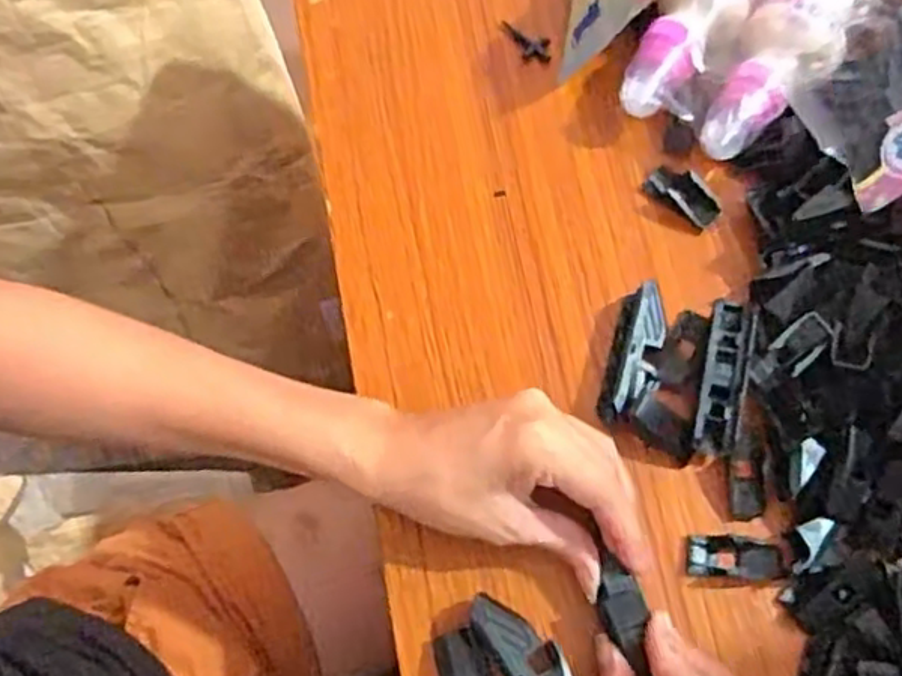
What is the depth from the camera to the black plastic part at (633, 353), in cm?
41.5
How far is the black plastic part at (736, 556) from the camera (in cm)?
39.2
